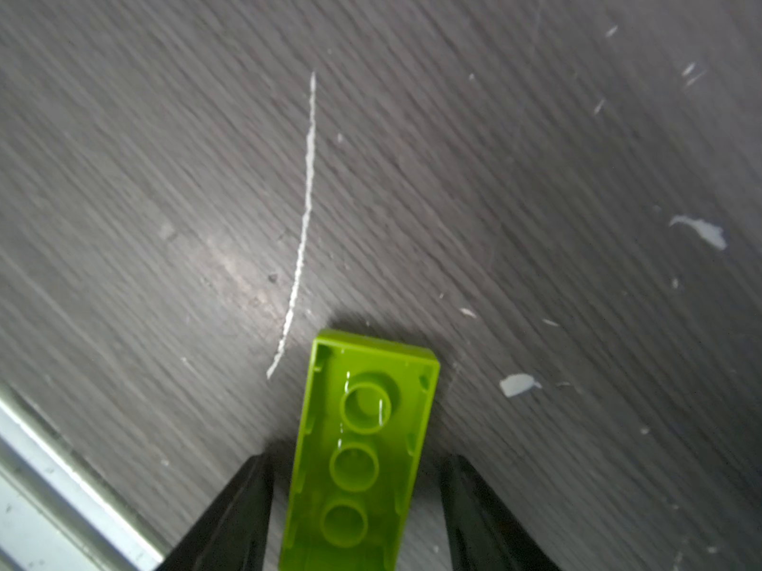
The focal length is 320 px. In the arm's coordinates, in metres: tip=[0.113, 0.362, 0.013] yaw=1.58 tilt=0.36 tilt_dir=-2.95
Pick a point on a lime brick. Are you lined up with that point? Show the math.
Lime brick: pixel (367, 409)
Where the gripper would land: (365, 470)
Gap right in the picture ≈ 0.001 m
Gap up in the picture ≈ 0.022 m
Picture right, in the arm's axes = (cos(yaw), sin(yaw)) = (cos(1.58), sin(1.58)) = (-0.009, 1.000)
Picture up, in the arm's axes = (-sin(yaw), cos(yaw)) = (-1.000, -0.009)
Move = gap right · picture right + gap up · picture up = 0.001 · (-0.009, 1.000) + 0.022 · (-1.000, -0.009) = (-0.022, 0.001) m
Goal = tip + move = (0.113, 0.362) + (-0.022, 0.001) = (0.091, 0.363) m
Distance to move = √((-0.022)² + 0.001²) = 0.022 m
Lined up (within 0.02 m)? 0.022 ≥ 0.02, so no
